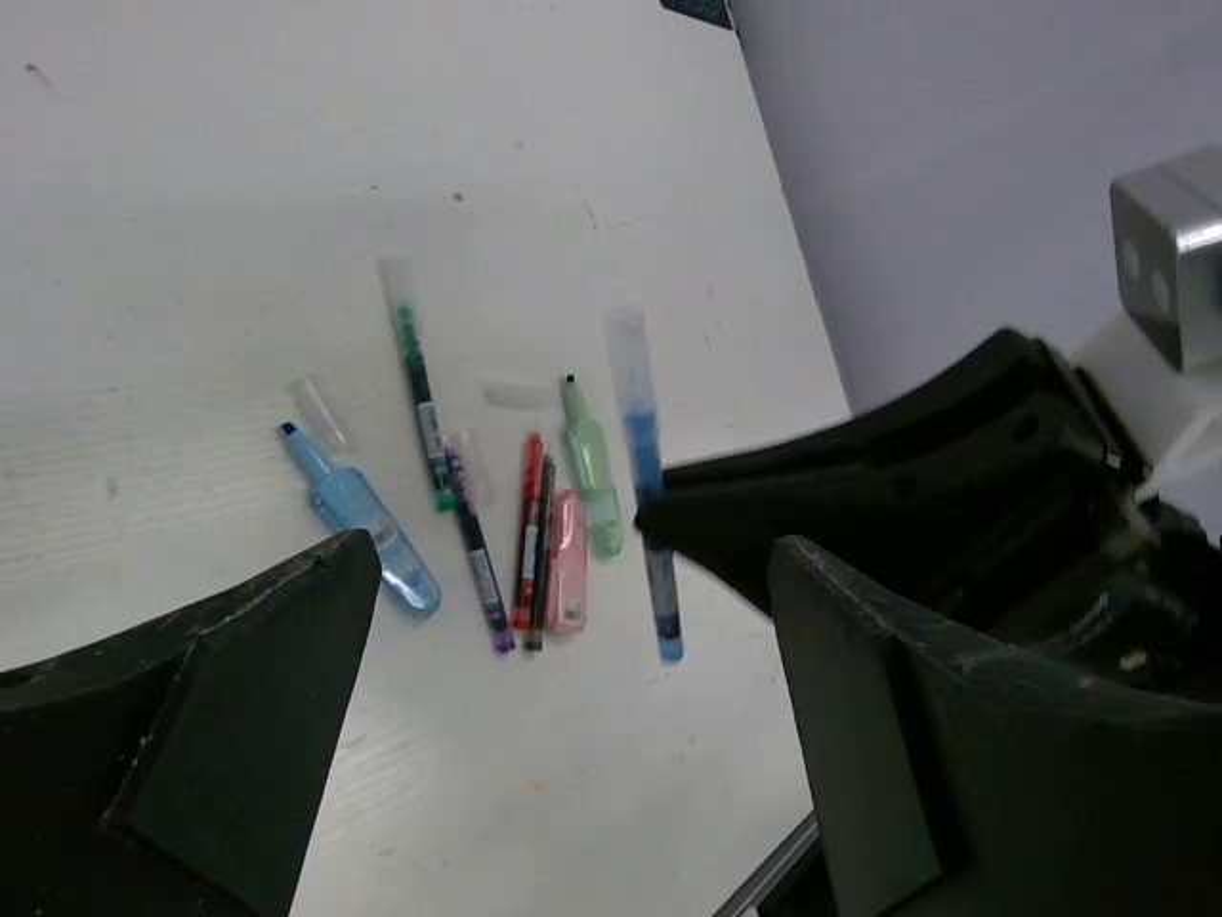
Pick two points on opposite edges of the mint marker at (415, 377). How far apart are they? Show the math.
Physical span ≈ 14.2 cm
Edges: (392, 258), (442, 511)
Span in the image = √((442 − 392)² + (511 − 258)²) = 258 px
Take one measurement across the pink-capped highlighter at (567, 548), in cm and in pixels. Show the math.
Physical span ≈ 8.5 cm
Edges: (565, 633), (570, 490)
Span in the image = √((570 − 565)² + (633 − 490)²) = 143 px
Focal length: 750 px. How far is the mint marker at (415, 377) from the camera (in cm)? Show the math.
Distance = focal length × physical span / span in the image = 750 × 14.2 / 258 = 41.3 cm
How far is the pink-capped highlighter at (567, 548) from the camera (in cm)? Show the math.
Distance = focal length × physical span / span in the image = 750 × 8.5 / 143 = 44.6 cm
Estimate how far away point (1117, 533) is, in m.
0.177
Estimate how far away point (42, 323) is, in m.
0.297
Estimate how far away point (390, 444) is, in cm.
39.1
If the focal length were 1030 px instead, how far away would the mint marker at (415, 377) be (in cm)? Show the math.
Distance = focal length × physical span / span in the image = 1030 × 14.2 / 258 = 56.7 cm
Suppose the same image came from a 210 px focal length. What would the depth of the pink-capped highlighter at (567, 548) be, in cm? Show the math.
Distance = focal length × physical span / span in the image = 210 × 8.5 / 143 = 12.5 cm
